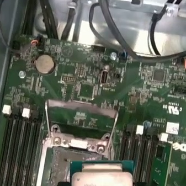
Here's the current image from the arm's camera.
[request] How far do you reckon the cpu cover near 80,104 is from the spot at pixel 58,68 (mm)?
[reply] 46 millimetres
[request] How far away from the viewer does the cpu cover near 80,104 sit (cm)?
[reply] 23.5 centimetres
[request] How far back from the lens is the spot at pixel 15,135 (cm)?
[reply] 22.8 centimetres
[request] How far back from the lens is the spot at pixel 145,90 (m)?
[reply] 0.236 metres
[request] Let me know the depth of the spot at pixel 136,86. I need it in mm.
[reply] 236 millimetres
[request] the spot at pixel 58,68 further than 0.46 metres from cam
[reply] no
